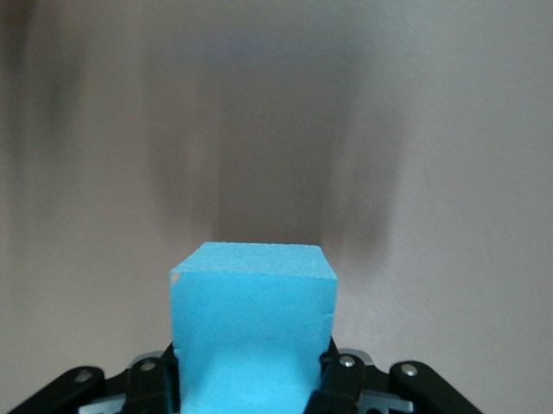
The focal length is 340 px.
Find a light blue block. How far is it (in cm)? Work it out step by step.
Location: (252, 305)
Endpoints: (173, 328), (331, 328)
Span in pixels = 331 - 173 = 158 px
Real span ≈ 5.5 cm
Depth = focal length * real span / span in pixels = 340 * 5.5 / 158 = 11.8 cm
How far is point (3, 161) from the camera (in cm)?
21.5
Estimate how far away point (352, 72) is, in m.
0.178
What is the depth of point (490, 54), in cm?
16.8
